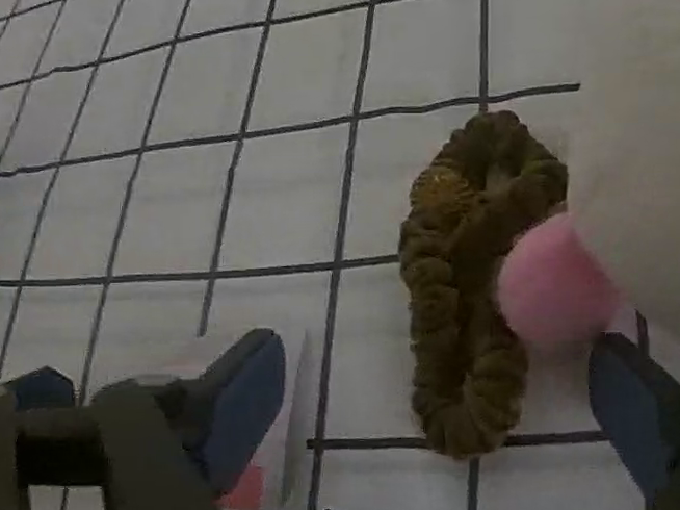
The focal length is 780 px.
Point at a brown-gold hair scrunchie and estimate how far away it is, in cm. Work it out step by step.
Pixel: (493, 182)
Edges: (434, 449), (504, 111)
Span in pixels = √((504 - 434)² + (449 - 111)²) = 345 px
Physical span ≈ 8.3 cm
Distance = focal length · physical span / span in pixels = 780 · 8.3 / 345 = 18.8 cm
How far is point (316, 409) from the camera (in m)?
0.18
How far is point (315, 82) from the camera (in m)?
0.24
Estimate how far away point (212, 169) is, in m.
0.23
